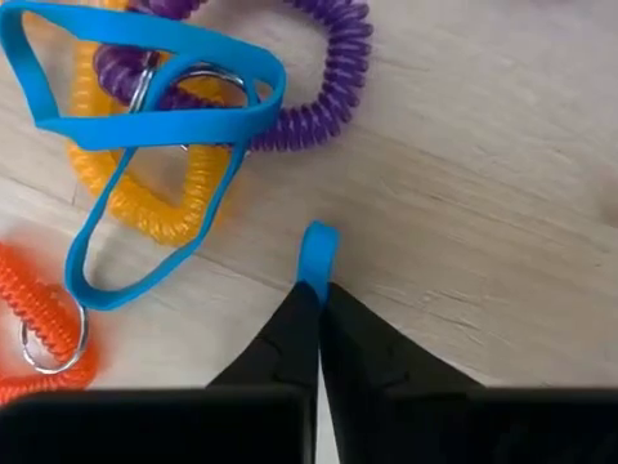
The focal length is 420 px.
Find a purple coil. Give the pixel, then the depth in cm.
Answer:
[309,89], 9.1 cm

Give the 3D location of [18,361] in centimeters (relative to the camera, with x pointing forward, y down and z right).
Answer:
(11.6, 3.8, -8.5)

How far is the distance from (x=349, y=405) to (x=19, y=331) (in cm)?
9.7

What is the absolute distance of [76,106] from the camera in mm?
92

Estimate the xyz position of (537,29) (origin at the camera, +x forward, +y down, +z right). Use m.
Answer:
(0.086, -0.041, 0.046)

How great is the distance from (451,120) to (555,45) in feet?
0.08

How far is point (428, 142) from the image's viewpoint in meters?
0.09

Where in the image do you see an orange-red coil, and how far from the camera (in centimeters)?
(7, 321), 11.3 centimeters

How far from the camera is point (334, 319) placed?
0.08 metres

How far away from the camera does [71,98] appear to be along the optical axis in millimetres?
96

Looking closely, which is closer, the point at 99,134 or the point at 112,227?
the point at 99,134

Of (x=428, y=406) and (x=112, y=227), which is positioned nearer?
(x=428, y=406)

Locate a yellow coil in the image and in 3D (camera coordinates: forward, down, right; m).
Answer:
(149, 193), at (0.099, -0.009, -0.039)

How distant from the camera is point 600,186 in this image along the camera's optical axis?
0.09 m

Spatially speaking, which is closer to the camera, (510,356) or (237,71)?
(237,71)

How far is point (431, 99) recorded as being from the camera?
0.297 ft

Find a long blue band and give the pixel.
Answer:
(149, 96)

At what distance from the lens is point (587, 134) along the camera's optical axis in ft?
0.30

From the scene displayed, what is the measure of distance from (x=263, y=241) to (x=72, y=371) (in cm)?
6.7

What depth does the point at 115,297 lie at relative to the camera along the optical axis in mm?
106

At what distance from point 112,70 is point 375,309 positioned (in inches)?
3.11
